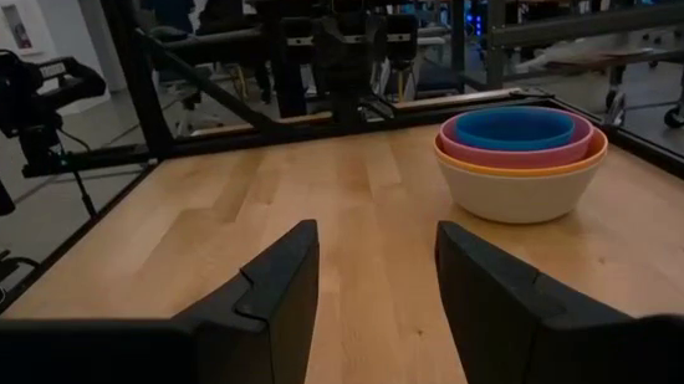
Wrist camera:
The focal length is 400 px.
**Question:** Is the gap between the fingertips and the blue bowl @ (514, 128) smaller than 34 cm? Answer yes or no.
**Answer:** No

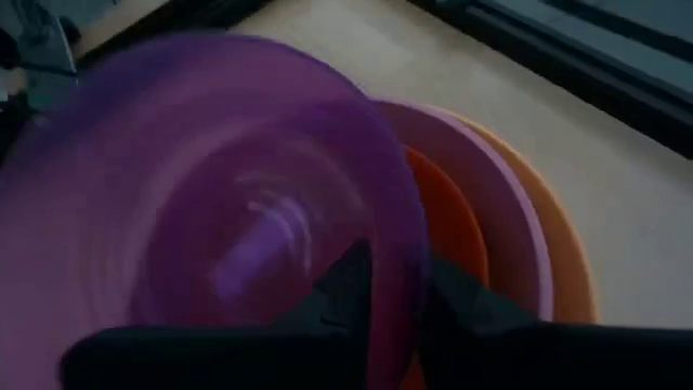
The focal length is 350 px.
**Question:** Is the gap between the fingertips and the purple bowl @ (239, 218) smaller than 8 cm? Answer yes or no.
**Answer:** Yes

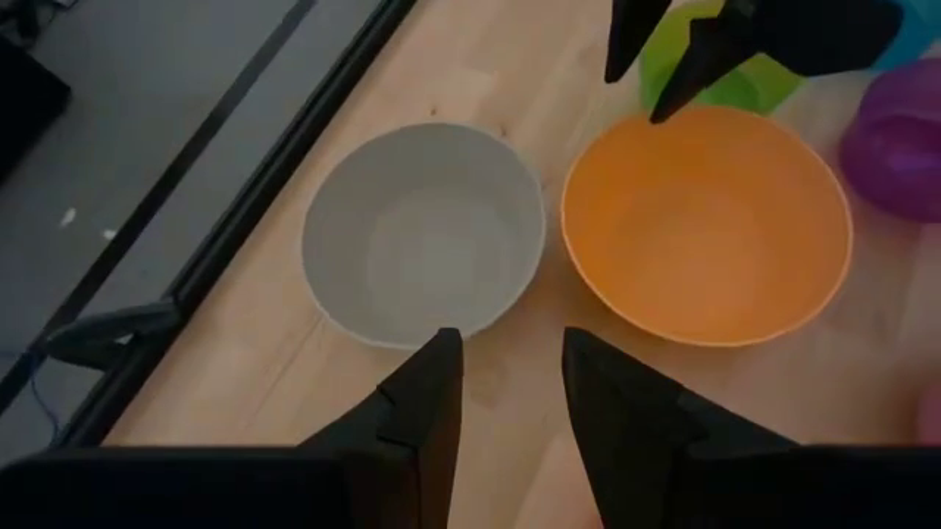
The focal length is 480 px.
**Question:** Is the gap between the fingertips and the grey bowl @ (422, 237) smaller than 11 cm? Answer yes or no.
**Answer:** No

